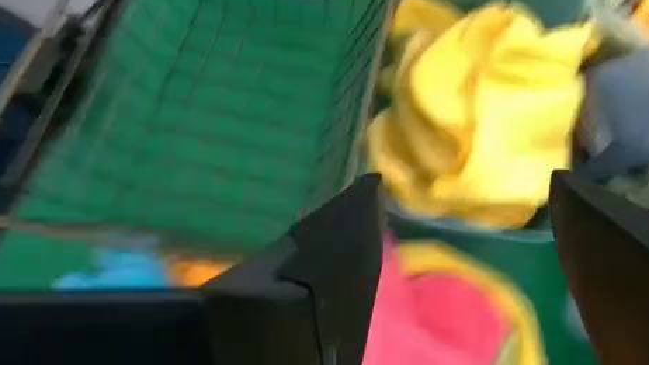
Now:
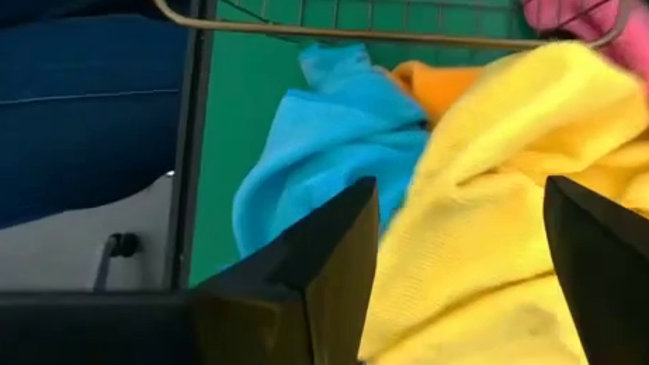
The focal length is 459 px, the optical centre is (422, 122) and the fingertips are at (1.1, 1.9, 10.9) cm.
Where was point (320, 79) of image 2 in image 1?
[103, 266]
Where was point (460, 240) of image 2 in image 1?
out of view
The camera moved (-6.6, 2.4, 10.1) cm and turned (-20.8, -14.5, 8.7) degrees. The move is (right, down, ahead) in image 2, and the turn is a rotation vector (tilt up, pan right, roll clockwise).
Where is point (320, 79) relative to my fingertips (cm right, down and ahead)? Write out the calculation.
Same point in image 1: (103, 266)
Lens distortion: too large to triangulate
Estimated depth ≈ 29.9 cm
Right of the camera = (x - centre x) * depth / focal length = (320 - 422) * 29.9 / 459 = -6.6 cm
Down from the camera = (y - centre y) * depth / focal length = (79 - 122) * 29.9 / 459 = -2.8 cm
Offset = (right, down, depth) - fingertips = (-6.6, -2.8, 29.9) - (1.1, 1.9, 10.9) = (-7.7, -4.7, 19.0) cm
Is that point where the fingertips would close? no
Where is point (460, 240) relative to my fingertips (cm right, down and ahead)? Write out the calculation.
Same point in image 1: out of view, so can't triangulate
Estimated depth ≈ 18.4 cm
Right of the camera = (x - centre x) * depth / focal length = (460 - 422) * 18.4 / 459 = 1.5 cm
Down from the camera = (y - centre y) * depth / focal length = (240 - 122) * 18.4 / 459 = 4.7 cm
Offset = (right, down, depth) - fingertips = (1.5, 4.7, 18.4) - (1.1, 1.9, 10.9) = (0.4, 2.8, 7.5) cm
Is that point where the fingertips would close? no
